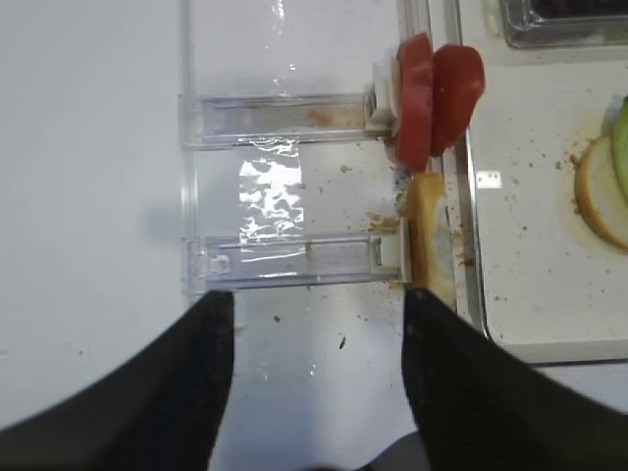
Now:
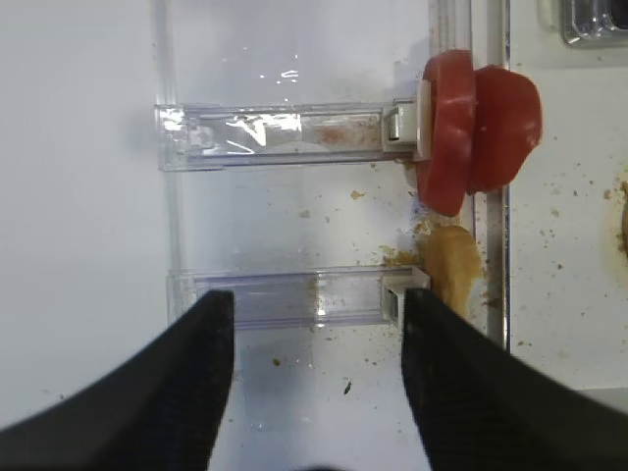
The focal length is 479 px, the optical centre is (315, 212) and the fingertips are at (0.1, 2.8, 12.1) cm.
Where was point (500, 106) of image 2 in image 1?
[452, 71]
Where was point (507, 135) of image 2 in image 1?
[459, 92]
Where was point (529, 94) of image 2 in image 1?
[474, 59]
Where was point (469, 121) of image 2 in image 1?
[429, 84]
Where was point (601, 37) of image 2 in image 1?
[532, 28]
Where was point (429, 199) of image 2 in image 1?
[401, 156]
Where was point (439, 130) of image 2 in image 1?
[405, 93]
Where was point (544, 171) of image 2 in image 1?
[502, 146]
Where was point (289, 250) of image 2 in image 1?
[289, 217]
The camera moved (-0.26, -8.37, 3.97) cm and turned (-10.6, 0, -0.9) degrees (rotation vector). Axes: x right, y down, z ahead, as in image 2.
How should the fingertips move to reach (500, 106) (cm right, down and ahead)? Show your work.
Match in image 1: (452, 71)
Lens distortion: small
Corrected for the turn = (452, 71) rotated by (10.6, 0, 0.9) degrees = (466, -30)
Disparity in y = -30 - 106 = -136 px
Pixels from centre = -30 - 212 = -242 px
Depth = (focal length × move down - pixels from centre × move ahead) / disparity = (479 × (-8.37) - (-242) × 3.97) / (-136) = (-4009.23 - (-960.74)) / (-136) = -3048.49 / (-136) = 22.4 cm
Right of the camera = (x - centre x) × depth / focal length = (500 - 315) × 22.4 / 479 = 8.7 cm
Down from the camera = (y - centre y) × depth / focal length = (106 - 212) × 22.4 / 479 = -5.0 cm
From the fingertips = (right, down, depth) - fingertips = (8.7, -5.0, 22.4) - (0.1, 2.8, 12.1) = (8.6, -7.8, 10.3) cm
Between the fingers? no
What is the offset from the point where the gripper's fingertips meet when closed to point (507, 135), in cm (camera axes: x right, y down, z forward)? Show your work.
Match in image 1: (459, 92)
Lens distortion: small
Corrected for the turn = (459, 92) rotated by (10.6, 0, 0.9) degrees = (471, -5)
Disparity in y = -5 - 135 = -140 px
Pixels from centre = -5 - 212 = -217 px
Depth = (focal length × move down - pixels from centre × move ahead) / disparity = (479 × (-8.37) - (-217) × 3.97) / (-140) = (-4009.23 - (-861.49)) / (-140) = -3147.74 / (-140) = 22.5 cm
Right of the camera = (x - centre x) × depth / focal length = (507 - 315) × 22.5 / 479 = 9.0 cm
Down from the camera = (y - centre y) × depth / focal length = (135 - 212) × 22.5 / 479 = -3.6 cm
From the fingertips = (right, down, depth) - fingertips = (9.0, -3.6, 22.5) - (0.1, 2.8, 12.1) = (8.9, -6.4, 10.4) cm
Between the fingers? no
